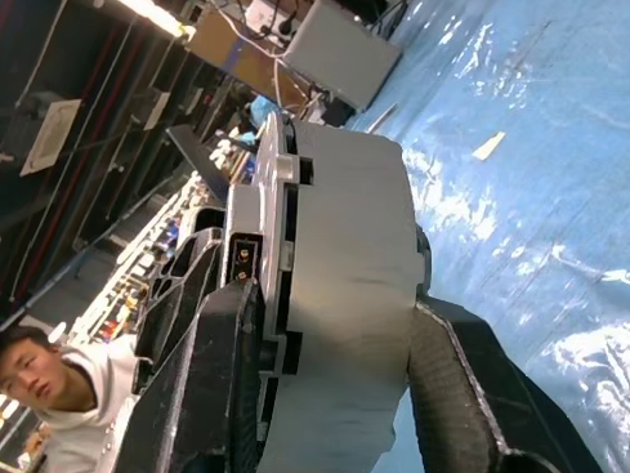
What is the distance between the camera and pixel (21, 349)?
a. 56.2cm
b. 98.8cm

b. 98.8cm

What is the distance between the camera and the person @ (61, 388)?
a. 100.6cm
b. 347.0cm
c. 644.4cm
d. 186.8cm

a. 100.6cm

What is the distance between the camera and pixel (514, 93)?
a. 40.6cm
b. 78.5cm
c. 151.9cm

a. 40.6cm

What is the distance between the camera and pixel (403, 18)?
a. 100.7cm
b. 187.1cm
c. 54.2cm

a. 100.7cm

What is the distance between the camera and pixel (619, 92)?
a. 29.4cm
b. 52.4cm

a. 29.4cm

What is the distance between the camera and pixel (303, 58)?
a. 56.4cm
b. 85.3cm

b. 85.3cm

